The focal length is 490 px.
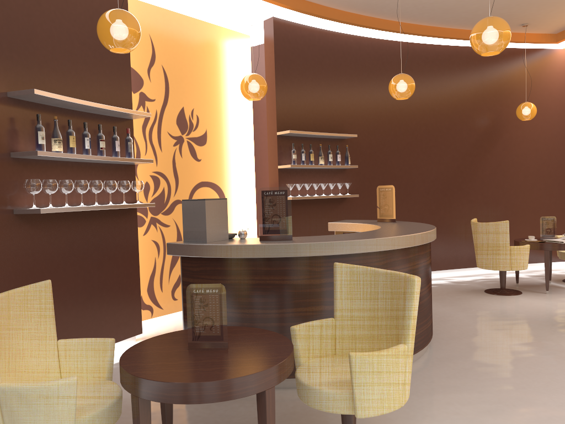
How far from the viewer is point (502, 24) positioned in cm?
369

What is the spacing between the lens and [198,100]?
647 centimetres

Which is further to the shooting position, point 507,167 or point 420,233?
point 507,167

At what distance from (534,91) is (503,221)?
11.0 feet

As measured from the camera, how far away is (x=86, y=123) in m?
4.18

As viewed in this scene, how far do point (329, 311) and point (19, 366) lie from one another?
6.70 ft

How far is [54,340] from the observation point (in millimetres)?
2741

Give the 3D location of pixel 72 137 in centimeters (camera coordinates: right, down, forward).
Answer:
(-173, -61, 401)

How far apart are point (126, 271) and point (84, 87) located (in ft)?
5.75

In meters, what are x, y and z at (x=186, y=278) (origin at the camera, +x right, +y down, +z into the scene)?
(-0.76, 0.53, 3.87)

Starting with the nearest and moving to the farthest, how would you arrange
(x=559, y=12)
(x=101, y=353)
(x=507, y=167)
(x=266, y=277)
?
(x=101, y=353) → (x=266, y=277) → (x=559, y=12) → (x=507, y=167)

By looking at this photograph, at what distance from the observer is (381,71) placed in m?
7.59

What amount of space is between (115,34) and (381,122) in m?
5.08

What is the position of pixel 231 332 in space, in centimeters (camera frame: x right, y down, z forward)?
(-29, 69, 281)

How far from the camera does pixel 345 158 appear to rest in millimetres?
7128

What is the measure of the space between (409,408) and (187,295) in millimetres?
1770

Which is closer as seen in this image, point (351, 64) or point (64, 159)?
point (64, 159)

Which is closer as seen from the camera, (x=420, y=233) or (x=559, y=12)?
(x=420, y=233)

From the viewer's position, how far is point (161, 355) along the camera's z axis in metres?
2.44

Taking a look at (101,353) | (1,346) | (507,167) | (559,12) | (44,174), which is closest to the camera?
(1,346)

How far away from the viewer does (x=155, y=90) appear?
5973mm

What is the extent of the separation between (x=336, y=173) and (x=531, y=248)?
285cm

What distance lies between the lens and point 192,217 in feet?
12.8
